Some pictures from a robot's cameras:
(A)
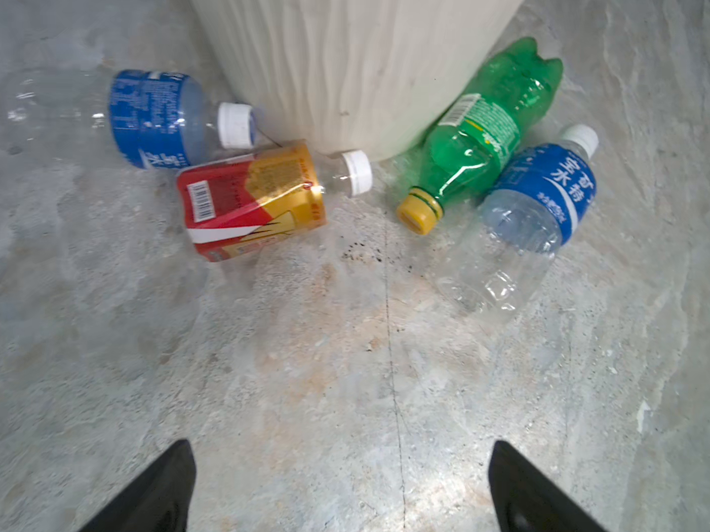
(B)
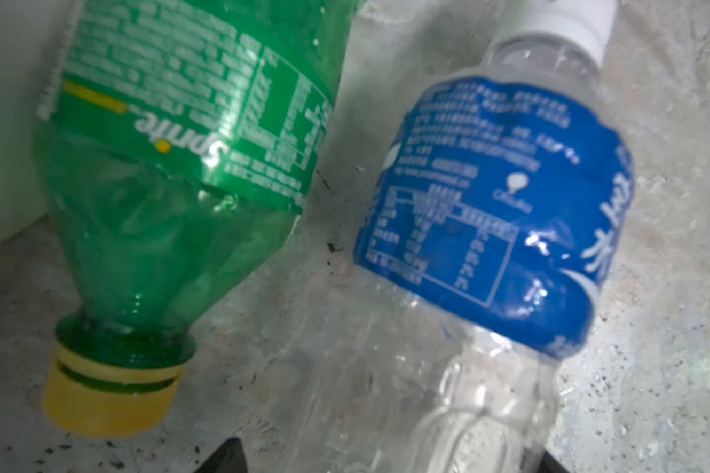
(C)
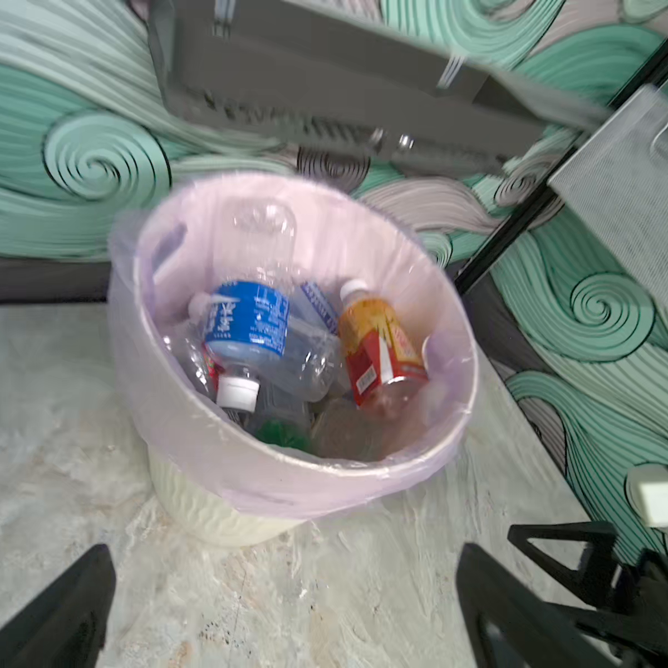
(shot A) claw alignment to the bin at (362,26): right: 0.012 metres, up: 0.107 metres
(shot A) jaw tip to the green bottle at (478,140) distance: 0.217 metres
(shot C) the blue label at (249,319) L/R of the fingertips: left
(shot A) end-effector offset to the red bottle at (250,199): left: 0.055 metres, up: 0.022 metres, forward: 0.151 metres
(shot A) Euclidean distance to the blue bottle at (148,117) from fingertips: 0.227 metres
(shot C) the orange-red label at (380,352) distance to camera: 0.323 metres
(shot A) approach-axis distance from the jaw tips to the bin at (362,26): 0.120 metres
